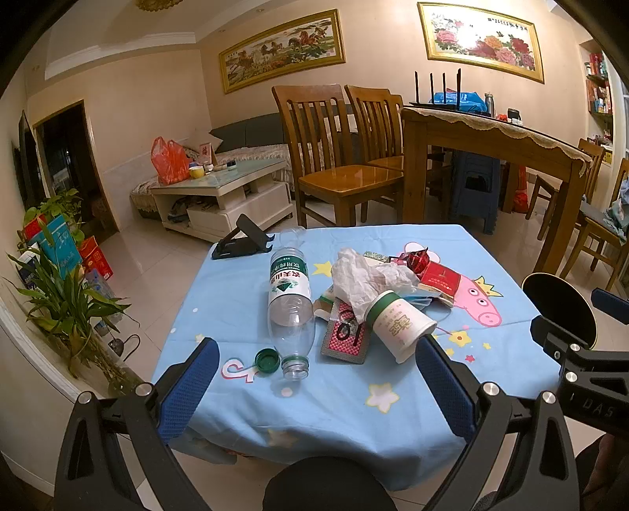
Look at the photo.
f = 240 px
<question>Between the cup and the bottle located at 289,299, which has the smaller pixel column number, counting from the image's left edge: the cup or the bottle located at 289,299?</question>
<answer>the bottle</answer>
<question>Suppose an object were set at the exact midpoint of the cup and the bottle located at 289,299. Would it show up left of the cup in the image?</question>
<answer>yes</answer>
